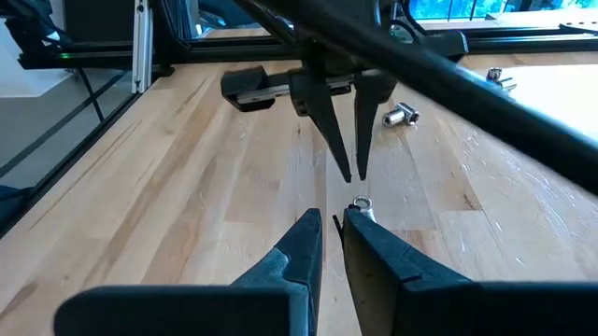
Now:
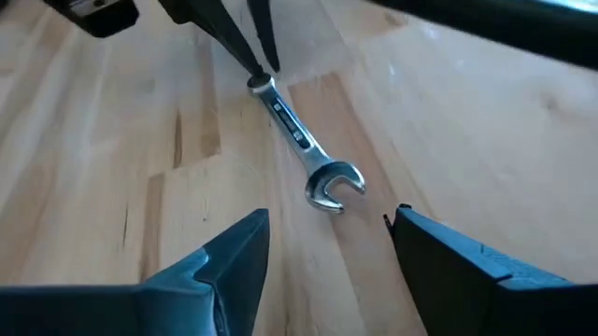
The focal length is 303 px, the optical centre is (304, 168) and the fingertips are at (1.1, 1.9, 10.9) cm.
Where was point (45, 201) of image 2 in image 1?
[188, 255]
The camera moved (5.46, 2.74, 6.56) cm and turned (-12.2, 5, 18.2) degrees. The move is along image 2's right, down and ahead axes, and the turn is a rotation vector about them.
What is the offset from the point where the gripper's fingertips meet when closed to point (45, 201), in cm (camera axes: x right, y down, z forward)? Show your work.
Match in image 1: (188, 255)
Lens distortion: small
With the camera's turn undone = (188, 255) rotated by (12.2, -5, -18.2) degrees = (187, 226)
Disparity in x = 187 - 45 = 142 px
Pixels from centre = 187 - 304 = -117 px
Depth = (focal length * move right - pixels from centre * move ahead) / disparity = (303 * 5.46 - (-117) * 6.56) / 142 = (1654.38 - (-767.52)) / 142 = 2421.9 / 142 = 17.1 cm
Right of the camera ≈ -14.9 cm
Down from the camera ≈ 1.8 cm
Offset = (right, down, depth) - fingertips = (-14.9, 1.8, 17.1) - (1.1, 1.9, 10.9) = (-16.0, -0.1, 6.2) cm
Is that point where the fingertips would close? no
